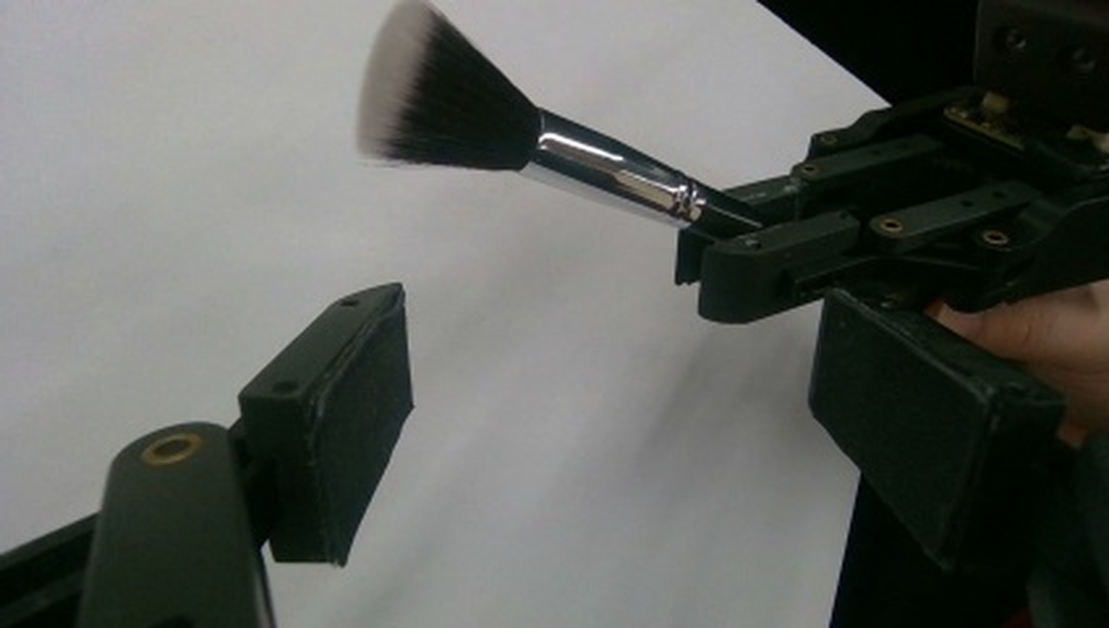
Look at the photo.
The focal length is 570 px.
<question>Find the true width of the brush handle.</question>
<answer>approx. 0.012 m</answer>
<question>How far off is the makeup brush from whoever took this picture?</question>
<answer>approx. 0.097 m</answer>
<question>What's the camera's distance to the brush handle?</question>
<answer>approx. 0.118 m</answer>
